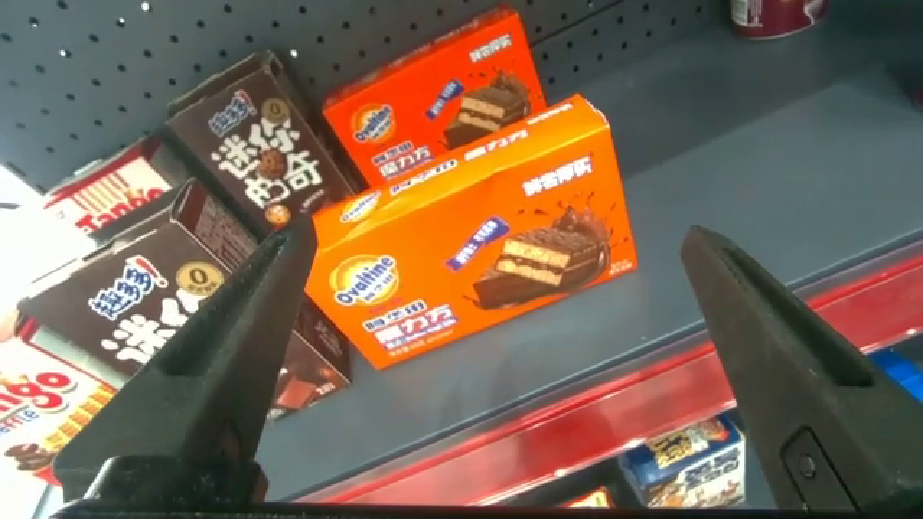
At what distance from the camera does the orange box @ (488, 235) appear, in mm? Maybe 247 millimeters.
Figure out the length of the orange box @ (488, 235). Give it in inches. Looks like 6.7 inches.
